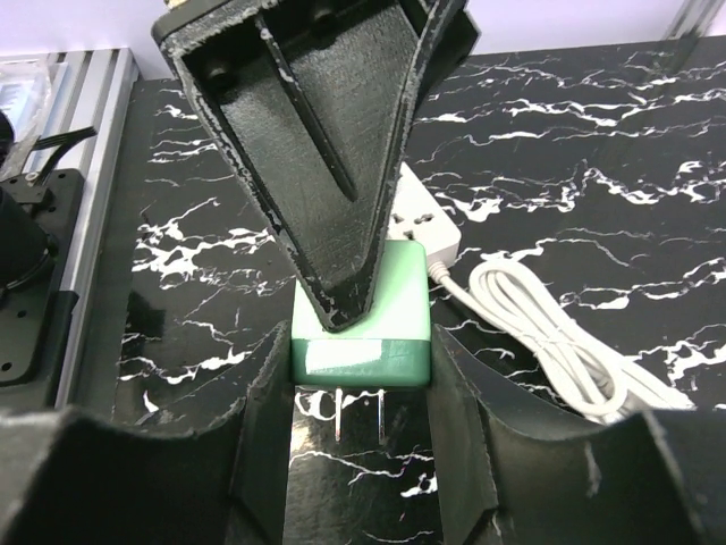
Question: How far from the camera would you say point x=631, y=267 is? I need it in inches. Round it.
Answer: 14

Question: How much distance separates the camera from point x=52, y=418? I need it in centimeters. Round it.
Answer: 4

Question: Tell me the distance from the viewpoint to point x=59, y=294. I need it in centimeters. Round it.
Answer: 33

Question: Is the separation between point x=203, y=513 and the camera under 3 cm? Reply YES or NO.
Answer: NO

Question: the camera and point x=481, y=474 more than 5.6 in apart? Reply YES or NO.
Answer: NO

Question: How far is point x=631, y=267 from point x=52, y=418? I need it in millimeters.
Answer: 399

